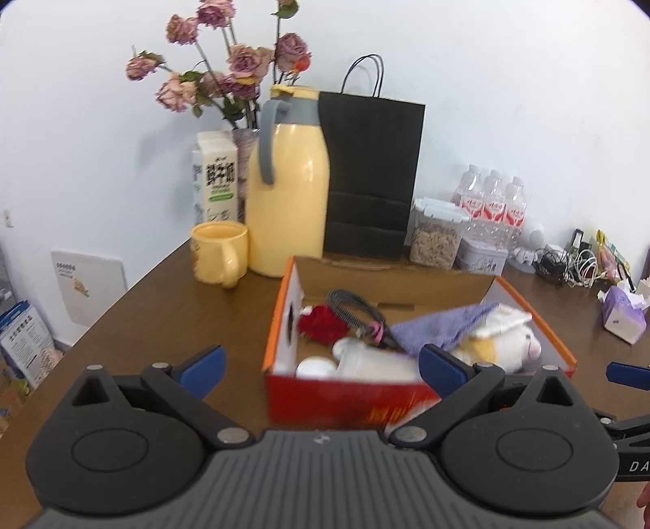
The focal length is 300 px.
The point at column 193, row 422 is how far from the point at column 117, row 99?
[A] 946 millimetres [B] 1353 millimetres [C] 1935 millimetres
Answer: [A]
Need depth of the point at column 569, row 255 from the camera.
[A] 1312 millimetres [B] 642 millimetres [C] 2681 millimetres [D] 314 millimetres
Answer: [B]
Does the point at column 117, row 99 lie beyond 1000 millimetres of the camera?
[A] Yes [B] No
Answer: [B]
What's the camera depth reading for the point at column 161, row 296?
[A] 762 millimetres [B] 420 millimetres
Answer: [B]
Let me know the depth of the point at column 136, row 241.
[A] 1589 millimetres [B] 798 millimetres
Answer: [B]
